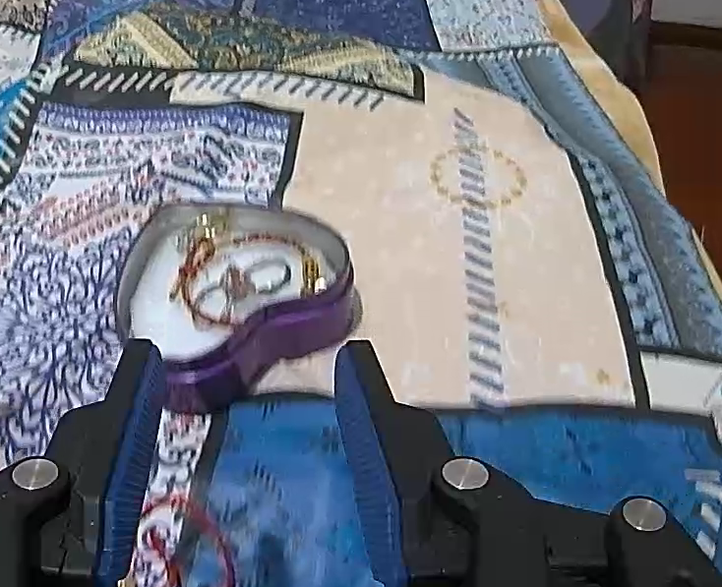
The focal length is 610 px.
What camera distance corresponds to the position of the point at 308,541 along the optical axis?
195 mm

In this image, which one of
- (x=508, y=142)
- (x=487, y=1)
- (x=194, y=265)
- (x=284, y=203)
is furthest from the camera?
(x=487, y=1)

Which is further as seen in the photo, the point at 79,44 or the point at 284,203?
the point at 79,44

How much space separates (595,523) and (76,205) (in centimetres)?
29.8

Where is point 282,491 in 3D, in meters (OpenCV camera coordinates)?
(-0.025, 0.071, 0.208)

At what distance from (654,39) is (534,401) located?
178.7cm

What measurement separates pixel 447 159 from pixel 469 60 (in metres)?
0.268

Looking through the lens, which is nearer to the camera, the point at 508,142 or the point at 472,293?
the point at 472,293

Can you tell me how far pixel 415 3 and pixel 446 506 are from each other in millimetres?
645

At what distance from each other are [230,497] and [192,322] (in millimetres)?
71

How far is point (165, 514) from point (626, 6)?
1.417m

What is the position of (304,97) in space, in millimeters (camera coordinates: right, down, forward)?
(-33, -118, 354)

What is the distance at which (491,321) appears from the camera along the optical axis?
0.260 m

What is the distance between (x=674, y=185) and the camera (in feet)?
4.027

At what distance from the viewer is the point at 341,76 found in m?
0.370

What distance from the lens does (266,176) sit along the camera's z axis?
0.335m

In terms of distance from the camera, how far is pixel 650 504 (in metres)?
0.080

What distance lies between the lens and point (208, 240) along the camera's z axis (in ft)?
0.893

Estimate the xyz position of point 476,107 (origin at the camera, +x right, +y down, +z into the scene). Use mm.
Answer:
(78, -118, 379)

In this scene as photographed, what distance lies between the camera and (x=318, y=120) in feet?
1.151

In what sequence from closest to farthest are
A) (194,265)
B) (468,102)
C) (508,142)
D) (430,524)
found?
(430,524)
(194,265)
(508,142)
(468,102)

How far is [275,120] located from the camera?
34.6 centimetres

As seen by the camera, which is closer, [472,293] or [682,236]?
[472,293]
